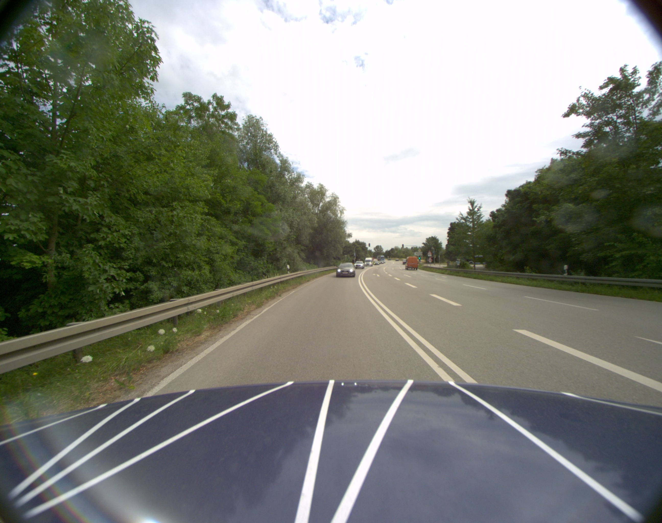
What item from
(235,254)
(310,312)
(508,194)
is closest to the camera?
(310,312)

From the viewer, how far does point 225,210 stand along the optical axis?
451 inches

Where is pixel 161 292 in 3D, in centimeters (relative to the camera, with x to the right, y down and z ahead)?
(-526, 88, 716)

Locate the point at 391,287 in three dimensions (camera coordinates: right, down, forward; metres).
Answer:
(3.75, 1.50, 14.76)

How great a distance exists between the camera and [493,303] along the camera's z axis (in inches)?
365

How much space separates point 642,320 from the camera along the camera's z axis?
6.47m

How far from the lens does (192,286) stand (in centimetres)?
843

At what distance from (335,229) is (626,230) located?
31708mm

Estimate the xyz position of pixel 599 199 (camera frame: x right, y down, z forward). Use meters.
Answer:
(14.22, -3.43, 12.39)

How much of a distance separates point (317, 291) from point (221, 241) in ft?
17.9

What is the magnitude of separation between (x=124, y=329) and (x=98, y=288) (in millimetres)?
2254

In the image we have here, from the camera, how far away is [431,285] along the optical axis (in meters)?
16.8

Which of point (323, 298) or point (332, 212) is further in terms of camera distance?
point (332, 212)

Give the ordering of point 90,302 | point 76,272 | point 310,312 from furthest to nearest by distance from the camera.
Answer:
point 310,312 → point 90,302 → point 76,272

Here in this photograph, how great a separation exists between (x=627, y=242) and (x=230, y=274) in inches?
754

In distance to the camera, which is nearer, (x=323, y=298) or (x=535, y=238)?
(x=323, y=298)

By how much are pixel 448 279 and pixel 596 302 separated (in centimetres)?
1344

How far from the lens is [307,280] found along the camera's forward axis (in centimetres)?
1877

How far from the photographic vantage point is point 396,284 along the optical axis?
17.2m

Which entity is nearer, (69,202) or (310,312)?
(69,202)

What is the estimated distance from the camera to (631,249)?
1071 centimetres

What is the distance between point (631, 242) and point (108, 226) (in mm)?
20615

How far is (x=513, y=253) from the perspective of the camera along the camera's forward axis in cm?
2786
